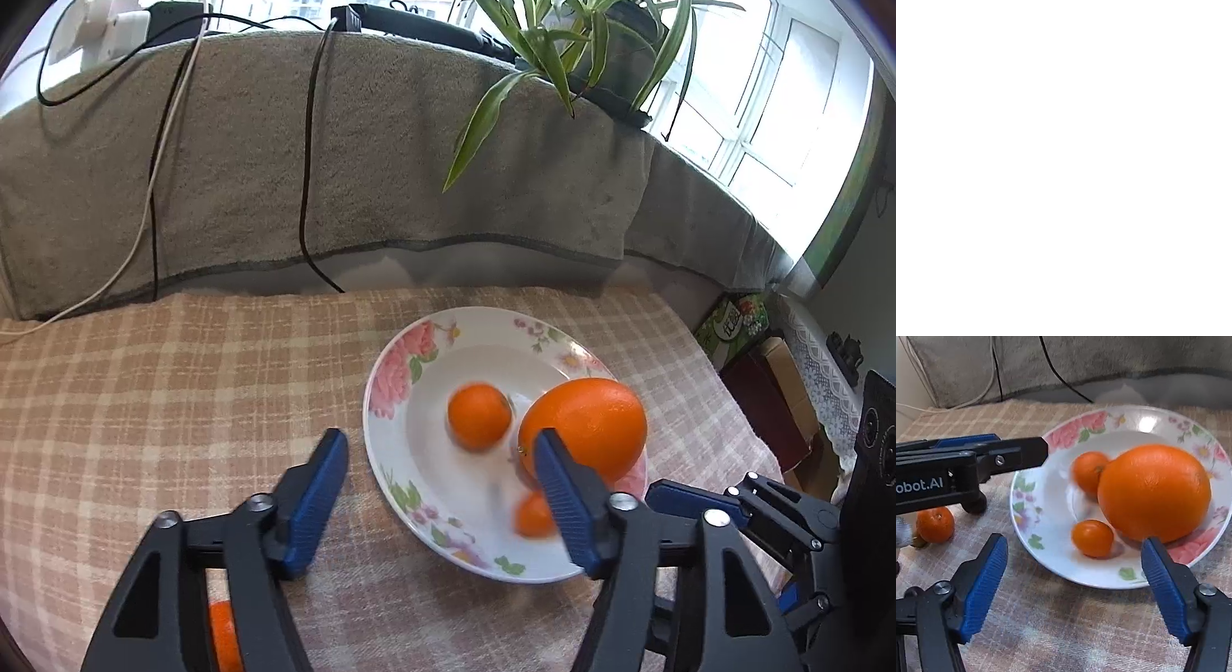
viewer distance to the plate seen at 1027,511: 192 mm.
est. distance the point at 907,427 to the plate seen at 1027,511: 435 mm.
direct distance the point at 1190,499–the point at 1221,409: 211 mm.
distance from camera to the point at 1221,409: 249 mm.
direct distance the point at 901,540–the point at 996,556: 63 mm.
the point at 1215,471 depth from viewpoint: 166 mm.
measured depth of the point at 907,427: 443 mm.
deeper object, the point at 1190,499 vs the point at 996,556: The point at 1190,499.
